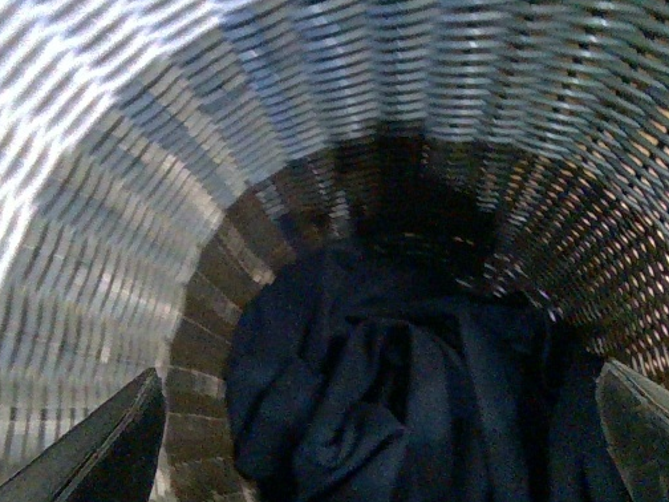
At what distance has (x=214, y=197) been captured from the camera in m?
0.369

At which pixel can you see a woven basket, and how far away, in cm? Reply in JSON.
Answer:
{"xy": [98, 199], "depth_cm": 26.7}

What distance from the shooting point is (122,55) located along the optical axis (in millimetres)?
245

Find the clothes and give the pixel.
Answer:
(404, 399)

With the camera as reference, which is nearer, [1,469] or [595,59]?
[1,469]

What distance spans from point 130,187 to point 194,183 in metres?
0.060

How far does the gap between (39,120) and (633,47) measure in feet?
0.944

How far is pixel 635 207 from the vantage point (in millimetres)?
346

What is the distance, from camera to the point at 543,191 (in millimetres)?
395

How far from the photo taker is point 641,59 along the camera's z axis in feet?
0.900

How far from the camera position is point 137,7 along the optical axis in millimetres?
233

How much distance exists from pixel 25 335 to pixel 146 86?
0.434 ft

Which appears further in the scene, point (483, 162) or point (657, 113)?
point (483, 162)

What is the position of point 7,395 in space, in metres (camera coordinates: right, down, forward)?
(-0.136, 0.060, 0.214)

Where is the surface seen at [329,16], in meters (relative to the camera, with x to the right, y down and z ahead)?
(-0.003, -0.122, 0.277)

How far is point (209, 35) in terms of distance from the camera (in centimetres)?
26.6

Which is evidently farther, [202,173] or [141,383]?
[202,173]

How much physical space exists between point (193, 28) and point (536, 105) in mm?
211

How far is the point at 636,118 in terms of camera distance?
0.304m
